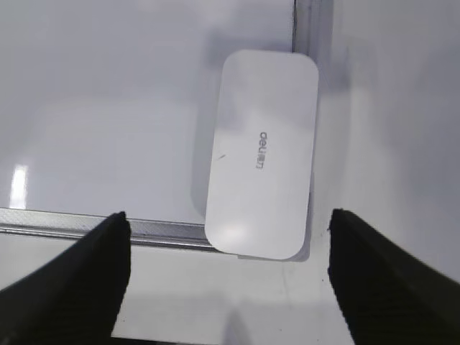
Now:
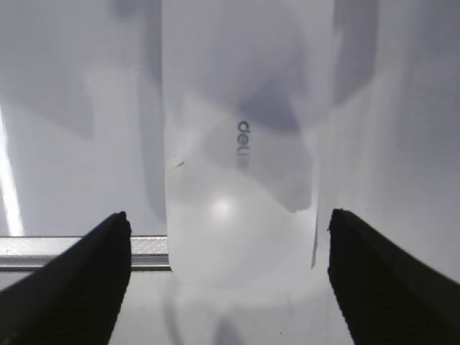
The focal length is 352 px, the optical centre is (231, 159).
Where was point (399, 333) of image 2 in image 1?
on the gripper
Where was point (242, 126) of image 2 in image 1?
[262, 134]
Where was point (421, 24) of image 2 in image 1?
[381, 96]
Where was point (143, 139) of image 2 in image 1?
[193, 154]
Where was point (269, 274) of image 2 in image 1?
[274, 244]
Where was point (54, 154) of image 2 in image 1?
[131, 159]
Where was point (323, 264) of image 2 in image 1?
[316, 266]
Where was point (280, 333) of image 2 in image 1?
[280, 329]
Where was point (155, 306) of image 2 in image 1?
[180, 292]
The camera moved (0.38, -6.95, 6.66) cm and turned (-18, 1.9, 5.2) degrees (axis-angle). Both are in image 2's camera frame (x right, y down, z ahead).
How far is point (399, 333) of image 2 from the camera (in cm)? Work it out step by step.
Same point in image 1: it moves with the camera, so can't triangulate
Estimated depth ≈ 7.6 cm
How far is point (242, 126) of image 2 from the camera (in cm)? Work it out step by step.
Same point in image 1: (262, 134)
Lens distortion: small
Without the rotation = (262, 134) rotated by (18, -1.9, -5.2) degrees = (244, 14)
Disparity in y = 14 − 126 = -112 px
Pixels from centre = 14 − 159 = -145 px
Depth = (focal length × move down − pixels from centre × move ahead) / disparity = (352 × (-6.95) − (-145) × 6.66) / (-112) = (-2446.4 − (-965.7)) / (-112) = -1480.7 / (-112) = 13.2 cm
